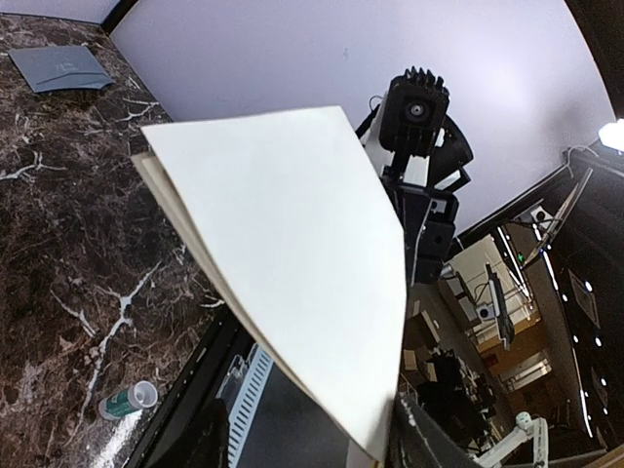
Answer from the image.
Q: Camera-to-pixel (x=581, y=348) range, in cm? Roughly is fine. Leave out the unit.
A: 387
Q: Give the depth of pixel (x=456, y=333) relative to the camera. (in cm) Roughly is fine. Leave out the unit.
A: 456
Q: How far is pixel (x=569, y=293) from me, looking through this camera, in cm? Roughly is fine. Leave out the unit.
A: 405
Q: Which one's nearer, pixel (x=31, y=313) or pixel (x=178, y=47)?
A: pixel (x=31, y=313)
